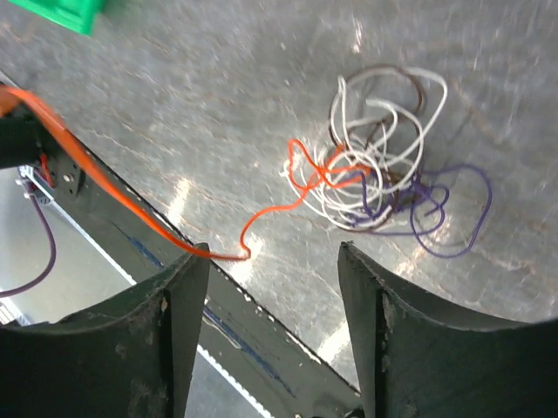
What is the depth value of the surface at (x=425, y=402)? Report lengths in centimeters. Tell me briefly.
The surface at (x=425, y=402) appears at a camera distance of 7 cm.
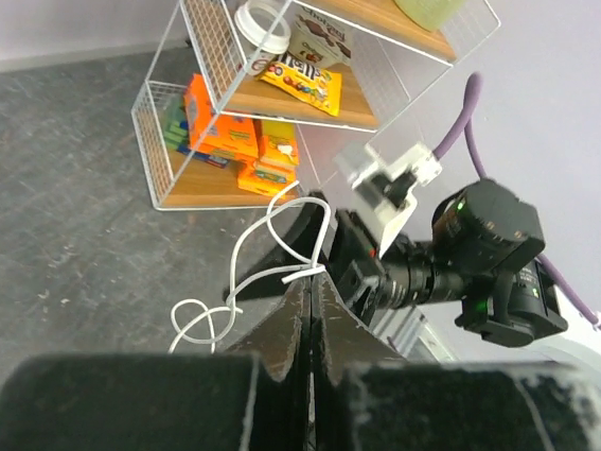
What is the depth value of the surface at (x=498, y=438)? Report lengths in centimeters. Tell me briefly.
The surface at (x=498, y=438) appears at a camera distance of 3 cm.
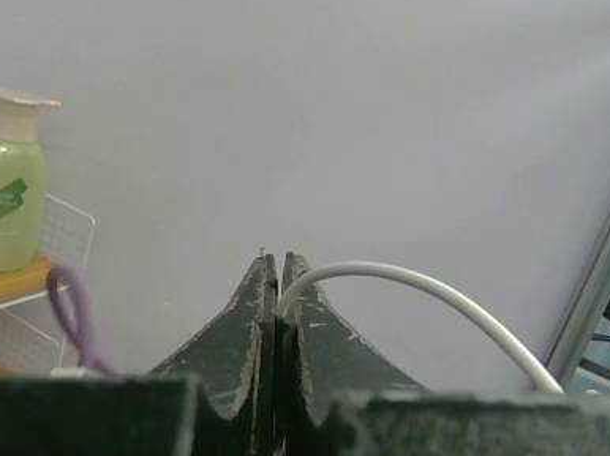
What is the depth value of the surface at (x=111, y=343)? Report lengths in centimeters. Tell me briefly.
The surface at (x=111, y=343) appears at a camera distance of 78 cm.
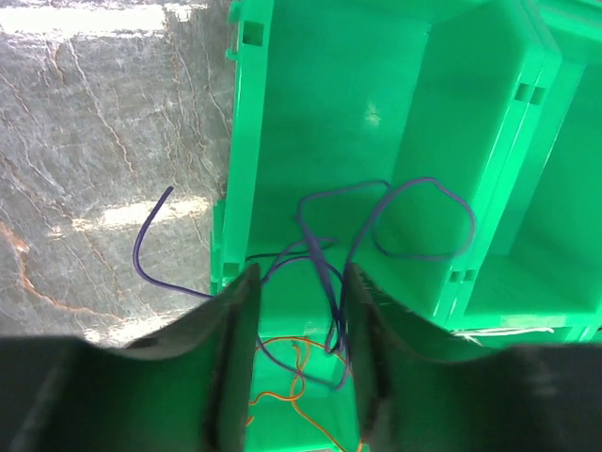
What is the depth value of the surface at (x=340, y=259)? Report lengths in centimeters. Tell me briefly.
The surface at (x=340, y=259) appears at a camera distance of 24 cm.
